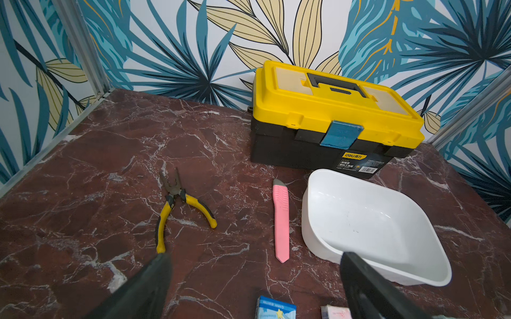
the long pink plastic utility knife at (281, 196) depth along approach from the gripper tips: 0.24m
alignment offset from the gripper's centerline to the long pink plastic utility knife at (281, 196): right: 0.06m / down: 0.15m
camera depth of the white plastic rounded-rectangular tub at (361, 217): 0.39m
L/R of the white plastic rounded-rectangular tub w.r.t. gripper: right
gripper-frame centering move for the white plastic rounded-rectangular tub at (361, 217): right: 0.23m / down: 0.20m
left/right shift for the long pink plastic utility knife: right: 0.06m
